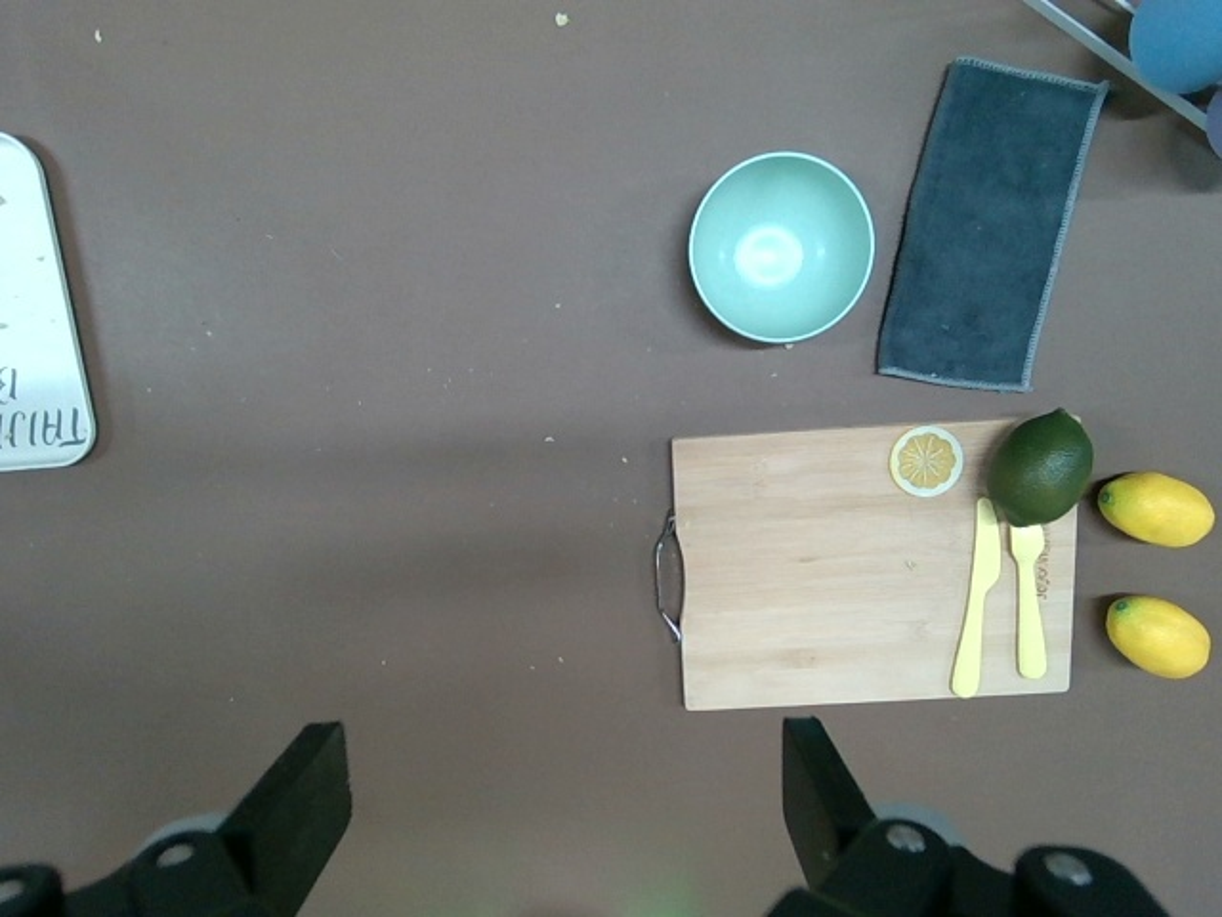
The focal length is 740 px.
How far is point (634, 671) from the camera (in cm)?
64.2
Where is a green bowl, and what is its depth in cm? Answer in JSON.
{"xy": [783, 228], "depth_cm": 57.0}
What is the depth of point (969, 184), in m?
0.566
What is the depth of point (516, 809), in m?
0.667
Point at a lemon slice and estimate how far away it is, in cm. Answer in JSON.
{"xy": [927, 457], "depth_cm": 59.5}
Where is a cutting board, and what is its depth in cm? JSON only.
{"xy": [825, 577], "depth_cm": 61.6}
